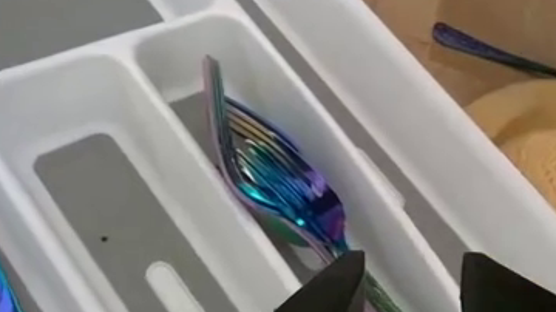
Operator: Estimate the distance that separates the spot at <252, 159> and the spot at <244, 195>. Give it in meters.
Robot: about 0.02m
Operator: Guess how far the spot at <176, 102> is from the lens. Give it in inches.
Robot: about 10in
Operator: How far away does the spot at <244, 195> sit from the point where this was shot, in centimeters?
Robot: about 20cm
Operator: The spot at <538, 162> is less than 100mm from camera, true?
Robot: no
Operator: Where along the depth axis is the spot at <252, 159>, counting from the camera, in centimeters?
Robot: about 22cm
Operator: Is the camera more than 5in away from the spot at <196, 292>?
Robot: yes
